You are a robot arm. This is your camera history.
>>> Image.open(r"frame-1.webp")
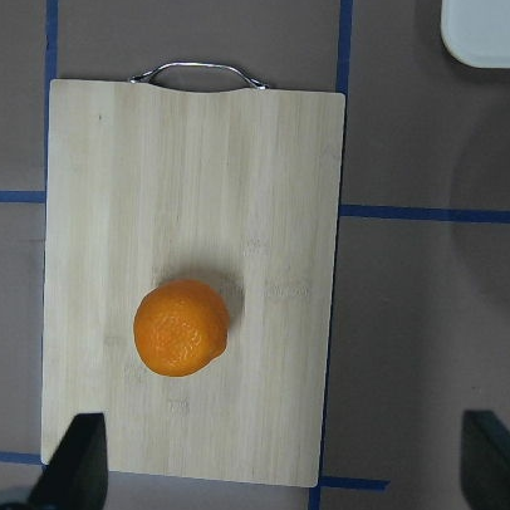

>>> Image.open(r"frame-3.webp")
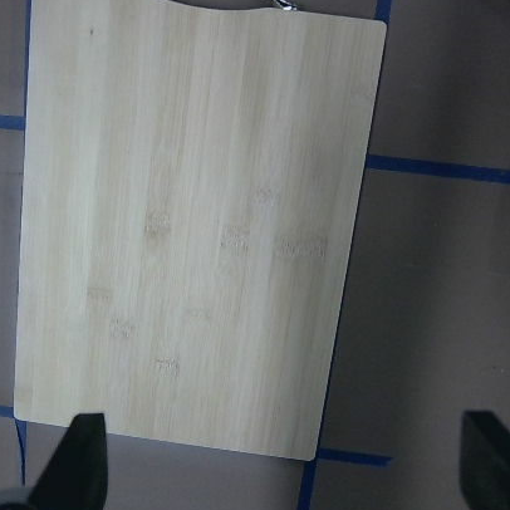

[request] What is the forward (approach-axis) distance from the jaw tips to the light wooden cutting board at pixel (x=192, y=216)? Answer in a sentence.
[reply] That'd be 26.9 cm.
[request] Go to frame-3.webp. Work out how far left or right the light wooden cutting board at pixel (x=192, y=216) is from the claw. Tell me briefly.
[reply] Around 4.4 cm to the left.
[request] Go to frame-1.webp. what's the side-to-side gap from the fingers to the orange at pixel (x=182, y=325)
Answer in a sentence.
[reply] That's 5.1 cm to the left.
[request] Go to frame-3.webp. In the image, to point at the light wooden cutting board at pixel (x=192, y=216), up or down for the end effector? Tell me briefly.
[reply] In the picture, up.
